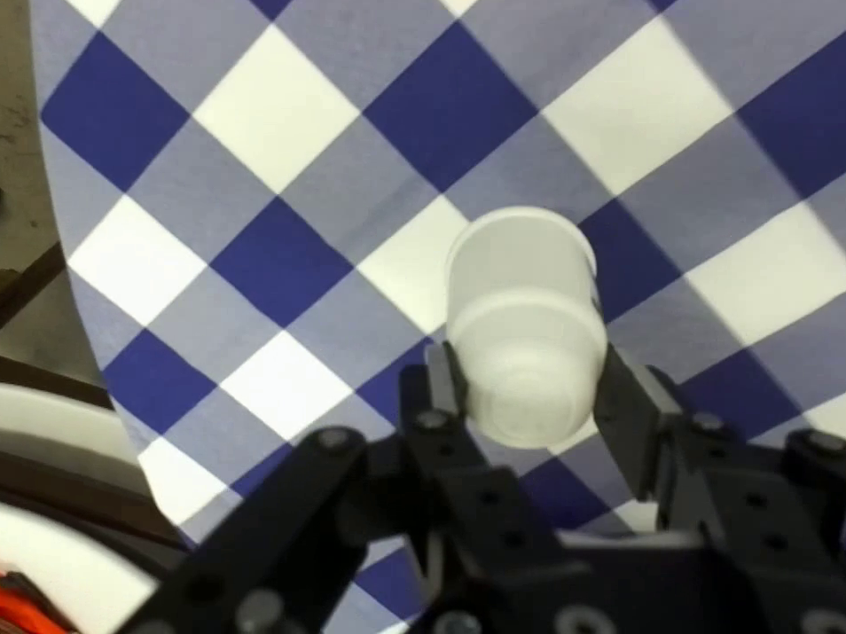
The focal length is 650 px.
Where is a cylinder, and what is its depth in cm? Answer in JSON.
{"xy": [523, 261], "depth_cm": 16.9}
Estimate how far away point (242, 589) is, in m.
0.09
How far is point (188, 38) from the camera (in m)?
0.22
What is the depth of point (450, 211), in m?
0.25
